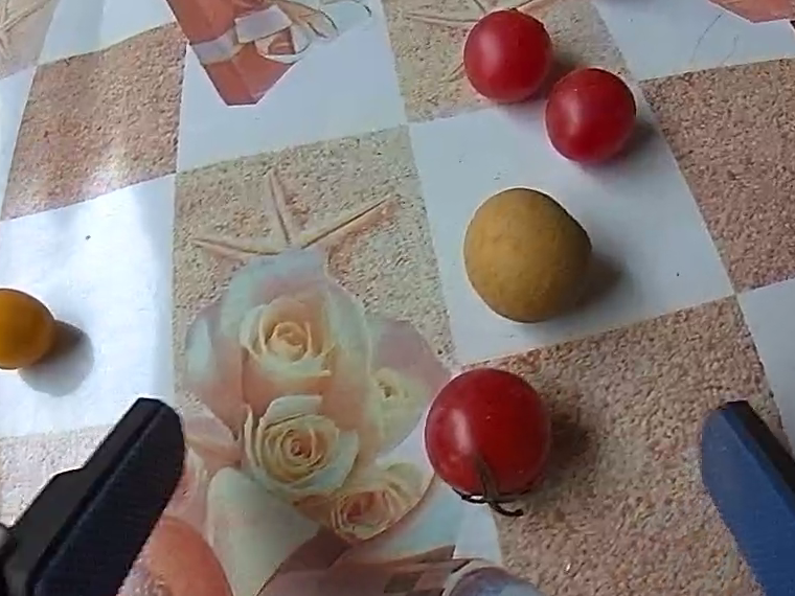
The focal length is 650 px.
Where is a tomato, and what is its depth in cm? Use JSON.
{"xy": [487, 430], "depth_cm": 10.7}
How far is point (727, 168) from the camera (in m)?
0.153
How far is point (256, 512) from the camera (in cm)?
11.9
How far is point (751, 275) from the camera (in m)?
0.138
